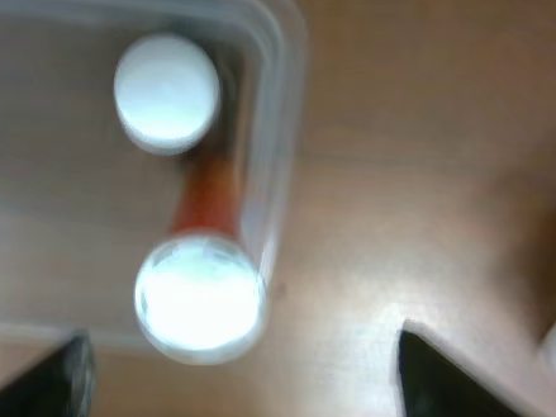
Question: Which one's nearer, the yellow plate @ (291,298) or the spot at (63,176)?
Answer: not in view

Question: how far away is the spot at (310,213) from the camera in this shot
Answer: 26.2 centimeters

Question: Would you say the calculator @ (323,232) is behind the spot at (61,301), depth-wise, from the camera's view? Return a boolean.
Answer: calculator not visible

